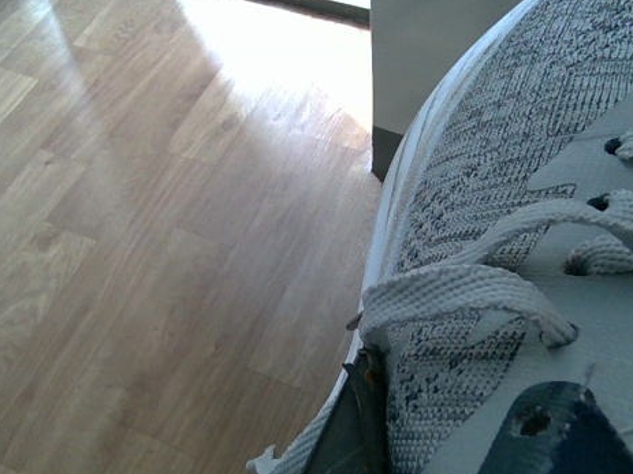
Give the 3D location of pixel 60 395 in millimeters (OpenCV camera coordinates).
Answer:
(-345, 214, 737)

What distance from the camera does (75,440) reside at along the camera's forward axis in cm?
70.5

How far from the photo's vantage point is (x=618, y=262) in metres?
0.077

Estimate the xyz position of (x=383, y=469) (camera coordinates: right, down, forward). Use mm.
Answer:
(9, 32, 73)

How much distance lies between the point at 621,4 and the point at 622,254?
71 millimetres

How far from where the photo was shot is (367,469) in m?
0.069

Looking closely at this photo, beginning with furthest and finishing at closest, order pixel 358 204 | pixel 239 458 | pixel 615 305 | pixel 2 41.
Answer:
pixel 2 41, pixel 358 204, pixel 239 458, pixel 615 305

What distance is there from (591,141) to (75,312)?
81.3 centimetres

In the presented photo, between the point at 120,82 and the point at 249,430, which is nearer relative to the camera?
the point at 249,430

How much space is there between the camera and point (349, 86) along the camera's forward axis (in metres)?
0.994

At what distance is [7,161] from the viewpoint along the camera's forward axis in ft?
3.140

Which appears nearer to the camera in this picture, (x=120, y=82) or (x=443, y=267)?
(x=443, y=267)

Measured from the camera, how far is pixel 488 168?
108 millimetres

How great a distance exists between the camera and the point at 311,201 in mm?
857

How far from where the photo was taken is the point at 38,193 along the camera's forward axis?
915mm

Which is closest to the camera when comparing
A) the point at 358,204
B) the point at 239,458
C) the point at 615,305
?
the point at 615,305

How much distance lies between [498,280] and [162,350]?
0.728 meters

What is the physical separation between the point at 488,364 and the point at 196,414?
68.0 cm

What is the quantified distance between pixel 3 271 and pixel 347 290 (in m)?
0.532

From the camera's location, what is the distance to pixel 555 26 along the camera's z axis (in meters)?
0.123

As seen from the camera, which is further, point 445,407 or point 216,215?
point 216,215

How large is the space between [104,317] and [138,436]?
0.182 metres

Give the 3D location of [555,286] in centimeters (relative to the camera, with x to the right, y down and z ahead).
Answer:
(3.6, 0.7, 8.0)
